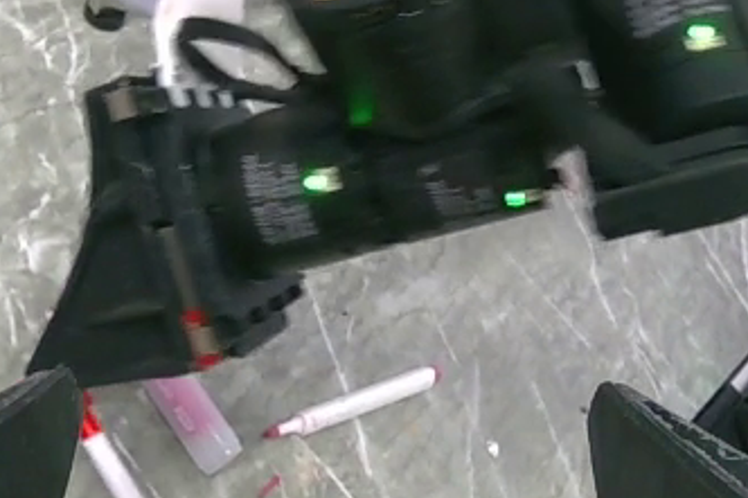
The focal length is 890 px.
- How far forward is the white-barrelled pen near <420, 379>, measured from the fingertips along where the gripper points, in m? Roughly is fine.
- approx. 0.19 m
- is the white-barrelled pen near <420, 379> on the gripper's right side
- yes
